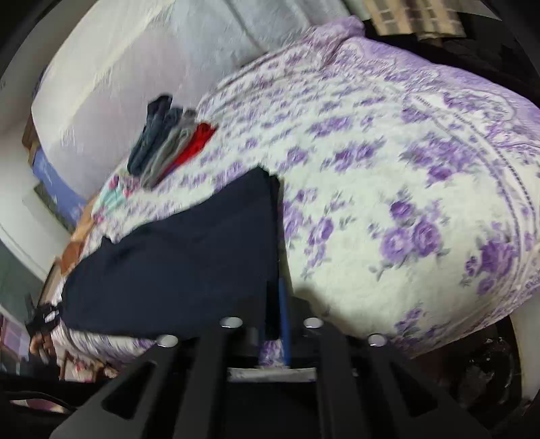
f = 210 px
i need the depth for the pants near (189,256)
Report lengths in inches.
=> 8.0 in
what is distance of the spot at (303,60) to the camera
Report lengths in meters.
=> 0.549 m
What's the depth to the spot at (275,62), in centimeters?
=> 59.4 cm
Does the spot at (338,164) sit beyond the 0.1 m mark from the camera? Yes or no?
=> yes
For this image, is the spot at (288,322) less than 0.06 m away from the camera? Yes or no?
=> no
